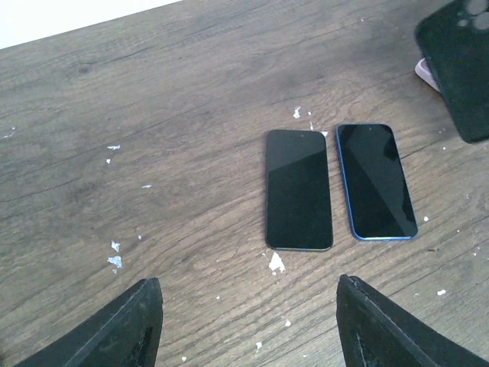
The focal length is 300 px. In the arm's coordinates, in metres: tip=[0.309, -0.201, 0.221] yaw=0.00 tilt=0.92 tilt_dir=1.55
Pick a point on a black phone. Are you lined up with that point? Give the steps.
Black phone: pixel (299, 225)
Where the gripper would land, going straight down: (244, 326)
Gap right in the picture ≈ 0.060 m
Gap up in the picture ≈ 0.097 m
Picture right, in the arm's axes = (cos(yaw), sin(yaw)) = (cos(0.00), sin(0.00)) = (1.000, 0.000)
Picture up, in the arm's axes = (-sin(yaw), cos(yaw)) = (0.000, 1.000)
Move = gap right × picture right + gap up × picture up = 0.060 × (1.000, 0.000) + 0.097 × (0.000, 1.000) = (0.060, 0.097) m
New position = tip + move = (0.309, -0.201) + (0.060, 0.097) = (0.369, -0.104) m
Distance to move = √(0.060² + 0.097²) = 0.114 m
Lined up (within 0.02 m)? 0.114 ≥ 0.02, so no
